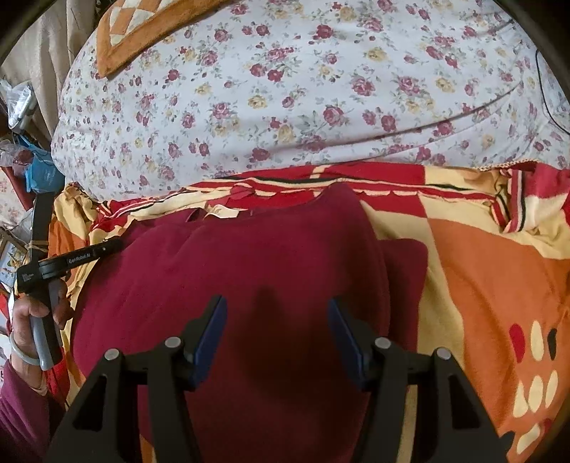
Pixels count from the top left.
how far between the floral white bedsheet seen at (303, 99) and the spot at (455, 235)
23.6 cm.
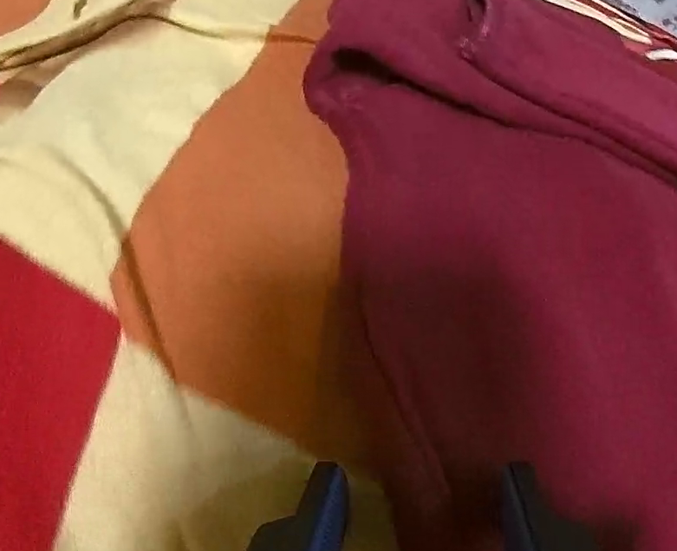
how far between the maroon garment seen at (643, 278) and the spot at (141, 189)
15.9 cm.
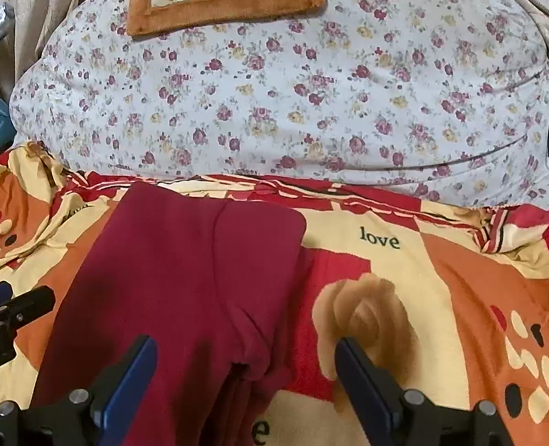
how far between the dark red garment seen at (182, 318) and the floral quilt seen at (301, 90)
40.2 cm.
